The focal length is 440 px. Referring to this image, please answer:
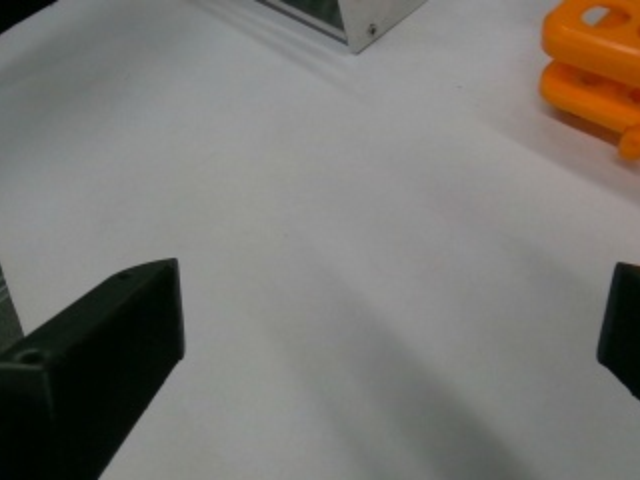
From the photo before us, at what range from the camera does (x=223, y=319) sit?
0.657 ft

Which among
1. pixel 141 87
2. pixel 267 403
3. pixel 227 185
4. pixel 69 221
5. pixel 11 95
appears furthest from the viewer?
pixel 11 95

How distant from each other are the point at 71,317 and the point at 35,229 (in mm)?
242

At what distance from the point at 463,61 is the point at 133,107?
22.5 cm

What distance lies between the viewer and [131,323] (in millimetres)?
77

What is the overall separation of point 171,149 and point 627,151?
0.801 feet

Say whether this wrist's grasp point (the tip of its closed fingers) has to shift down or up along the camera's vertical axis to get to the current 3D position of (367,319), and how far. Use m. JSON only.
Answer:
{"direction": "down", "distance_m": 0.026}

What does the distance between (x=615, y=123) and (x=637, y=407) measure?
0.11 metres

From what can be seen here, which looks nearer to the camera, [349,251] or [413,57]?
[349,251]

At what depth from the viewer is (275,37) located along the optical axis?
31.1 centimetres

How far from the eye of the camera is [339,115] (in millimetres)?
250

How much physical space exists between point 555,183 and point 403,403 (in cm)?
11.7

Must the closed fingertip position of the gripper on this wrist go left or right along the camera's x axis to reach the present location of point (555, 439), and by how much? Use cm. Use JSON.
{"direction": "right", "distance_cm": 6.2}

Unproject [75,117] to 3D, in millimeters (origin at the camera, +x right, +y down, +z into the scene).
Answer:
(-179, -90, 328)

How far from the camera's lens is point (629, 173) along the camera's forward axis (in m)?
0.18

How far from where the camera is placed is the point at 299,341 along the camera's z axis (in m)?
0.18

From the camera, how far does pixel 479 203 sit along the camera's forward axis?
19.3cm

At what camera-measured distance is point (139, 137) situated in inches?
11.53

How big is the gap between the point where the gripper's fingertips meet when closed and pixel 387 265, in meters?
0.08

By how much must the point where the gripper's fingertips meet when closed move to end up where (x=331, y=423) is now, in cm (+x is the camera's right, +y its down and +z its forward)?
(-1.1, 6.2, 5.1)

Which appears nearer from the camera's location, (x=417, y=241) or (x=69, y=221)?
(x=417, y=241)

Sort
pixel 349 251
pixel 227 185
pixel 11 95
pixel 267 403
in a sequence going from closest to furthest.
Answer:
pixel 267 403 → pixel 349 251 → pixel 227 185 → pixel 11 95

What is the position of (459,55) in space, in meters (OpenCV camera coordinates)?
(0.081, -0.108, 0.249)

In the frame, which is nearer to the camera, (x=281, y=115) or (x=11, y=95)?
(x=281, y=115)

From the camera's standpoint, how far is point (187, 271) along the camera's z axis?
0.727 feet

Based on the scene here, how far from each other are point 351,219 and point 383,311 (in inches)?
1.99

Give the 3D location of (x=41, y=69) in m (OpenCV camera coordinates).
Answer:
(-0.236, -0.145, 0.381)
